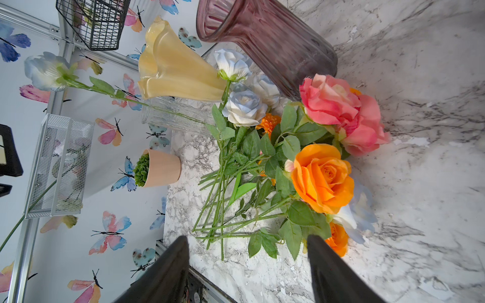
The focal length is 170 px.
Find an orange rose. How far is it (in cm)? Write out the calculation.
Position in the image: (322, 181)
Edges: (301, 197), (343, 160)
Apparent size = √((343 - 301)² + (197 - 160)²) = 56 px
Real size ≈ 6.6 cm
Distance = focal length × real size / apparent size = 170 × 6.6 / 56 = 20.0 cm
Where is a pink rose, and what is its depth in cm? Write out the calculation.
Position in the image: (331, 103)
Edges: (322, 75), (339, 124)
Apparent size = √((339 - 322)² + (124 - 75)²) = 52 px
Real size ≈ 6.1 cm
Distance = focal length × real size / apparent size = 170 × 6.1 / 52 = 19.9 cm
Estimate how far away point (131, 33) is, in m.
0.612
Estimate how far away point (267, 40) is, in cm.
20.6
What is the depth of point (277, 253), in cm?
33.2
